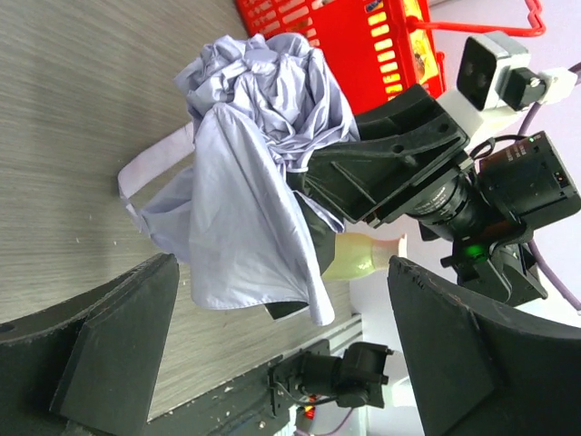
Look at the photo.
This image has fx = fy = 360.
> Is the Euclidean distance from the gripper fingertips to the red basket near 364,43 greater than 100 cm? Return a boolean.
false
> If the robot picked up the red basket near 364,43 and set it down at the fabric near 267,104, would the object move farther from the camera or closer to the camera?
closer
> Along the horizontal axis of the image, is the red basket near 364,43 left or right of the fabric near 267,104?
right
